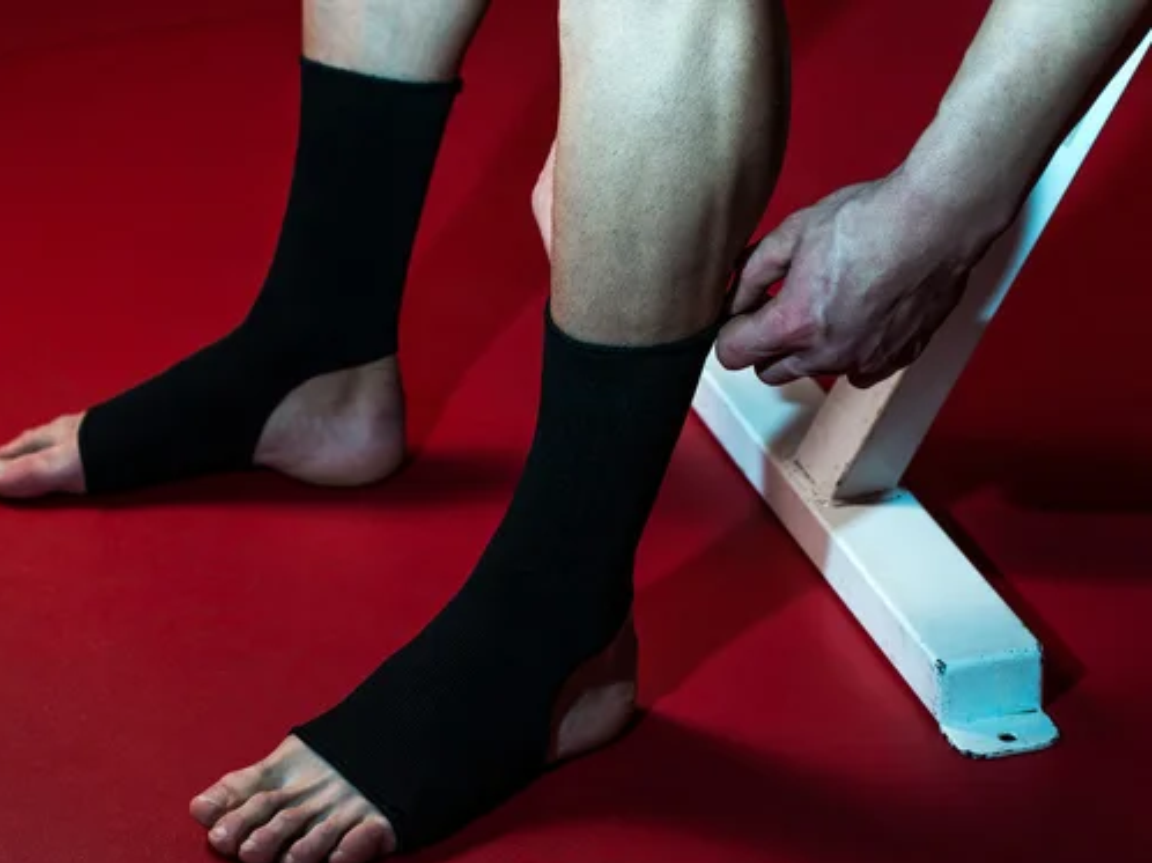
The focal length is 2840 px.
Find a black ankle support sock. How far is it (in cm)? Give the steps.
Pixel: (521, 600)
Endpoints: (392, 822), (706, 332)
Span in pixels = √((706 - 392)² + (822 - 332)²) = 582 px
Real span ≈ 29.0 cm
Depth = focal length · real span / span in pixels = 2840 · 29.0 / 582 = 141.5 cm
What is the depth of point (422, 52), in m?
1.562
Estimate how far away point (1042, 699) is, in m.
1.518
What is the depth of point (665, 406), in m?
1.362
